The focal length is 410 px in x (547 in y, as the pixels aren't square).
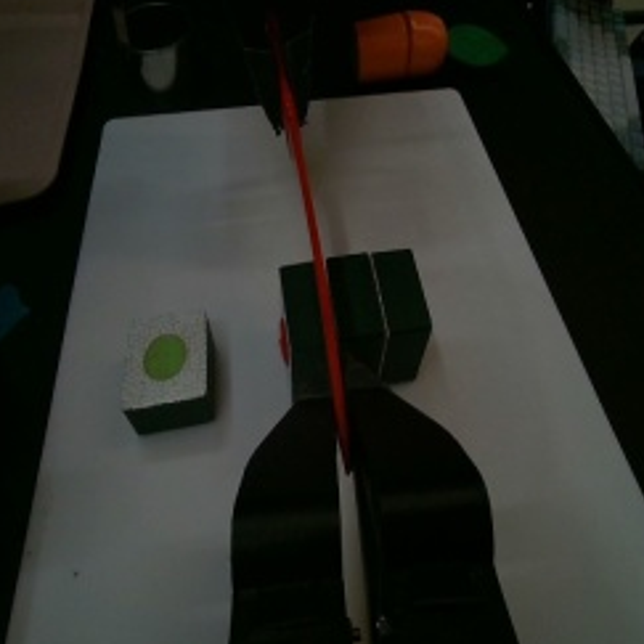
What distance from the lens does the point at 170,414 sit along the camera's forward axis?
18.9cm

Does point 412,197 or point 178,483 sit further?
point 412,197

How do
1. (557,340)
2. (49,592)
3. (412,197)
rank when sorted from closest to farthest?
(49,592), (557,340), (412,197)

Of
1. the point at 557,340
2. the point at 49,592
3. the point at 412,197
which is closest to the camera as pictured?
the point at 49,592

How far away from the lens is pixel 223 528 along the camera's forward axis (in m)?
0.177

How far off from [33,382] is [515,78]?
0.387m

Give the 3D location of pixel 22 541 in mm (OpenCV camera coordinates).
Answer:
(-129, 71, 178)

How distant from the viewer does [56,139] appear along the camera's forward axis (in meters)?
0.301

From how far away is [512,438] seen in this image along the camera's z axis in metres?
0.195

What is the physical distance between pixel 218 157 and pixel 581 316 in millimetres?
246

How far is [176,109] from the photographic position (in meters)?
0.320

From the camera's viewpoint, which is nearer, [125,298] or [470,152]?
[125,298]

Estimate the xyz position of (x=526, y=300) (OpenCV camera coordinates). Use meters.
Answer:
(0.118, -0.009, 0.233)

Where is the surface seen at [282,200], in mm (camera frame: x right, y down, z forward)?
(-26, -60, 270)

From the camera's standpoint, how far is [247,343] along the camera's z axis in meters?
0.220

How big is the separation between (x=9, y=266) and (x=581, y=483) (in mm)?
327

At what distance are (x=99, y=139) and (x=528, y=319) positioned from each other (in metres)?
0.311

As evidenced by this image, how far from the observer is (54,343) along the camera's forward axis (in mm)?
225

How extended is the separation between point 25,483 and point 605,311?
310 mm

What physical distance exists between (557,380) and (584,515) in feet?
0.173

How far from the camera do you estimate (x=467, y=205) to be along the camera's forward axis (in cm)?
26.9

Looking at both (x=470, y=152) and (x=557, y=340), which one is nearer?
(x=557, y=340)

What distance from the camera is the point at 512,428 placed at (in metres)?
0.197
